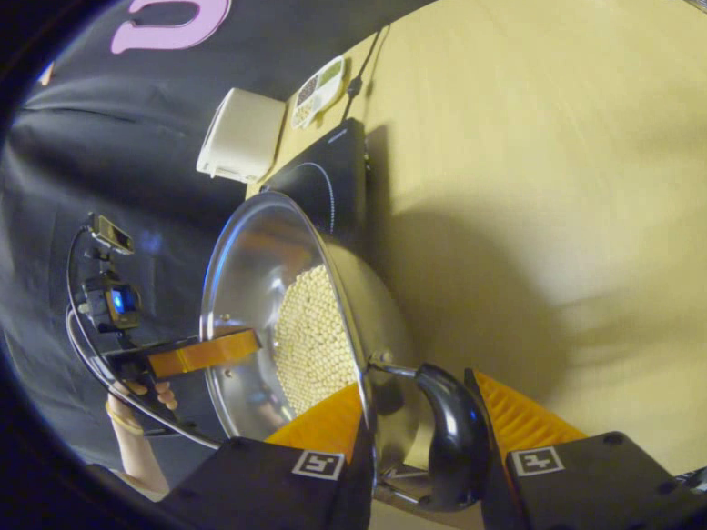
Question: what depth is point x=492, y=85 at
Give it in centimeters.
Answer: 21.8 cm

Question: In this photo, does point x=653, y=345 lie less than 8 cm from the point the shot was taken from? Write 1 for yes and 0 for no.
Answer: 0

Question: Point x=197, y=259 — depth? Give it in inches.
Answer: 32.7 in

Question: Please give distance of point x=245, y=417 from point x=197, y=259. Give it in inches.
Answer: 27.0 in

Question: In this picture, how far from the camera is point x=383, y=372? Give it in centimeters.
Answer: 11.8 cm

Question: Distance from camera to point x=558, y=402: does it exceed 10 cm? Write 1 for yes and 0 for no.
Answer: 1

